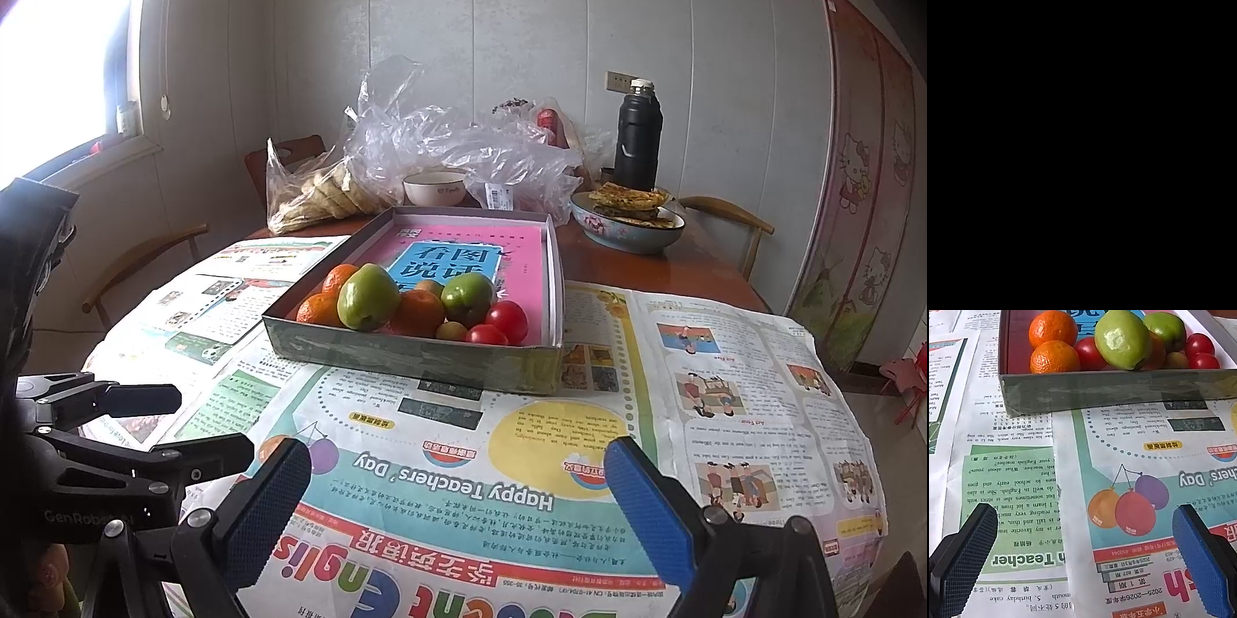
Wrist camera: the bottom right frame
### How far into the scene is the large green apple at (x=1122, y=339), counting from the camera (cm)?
16.9

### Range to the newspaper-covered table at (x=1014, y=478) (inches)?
6.9

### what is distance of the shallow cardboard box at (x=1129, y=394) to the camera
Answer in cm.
20.8

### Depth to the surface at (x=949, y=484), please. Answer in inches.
6.7

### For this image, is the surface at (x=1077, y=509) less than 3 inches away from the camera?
no

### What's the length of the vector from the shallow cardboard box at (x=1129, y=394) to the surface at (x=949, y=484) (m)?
0.149

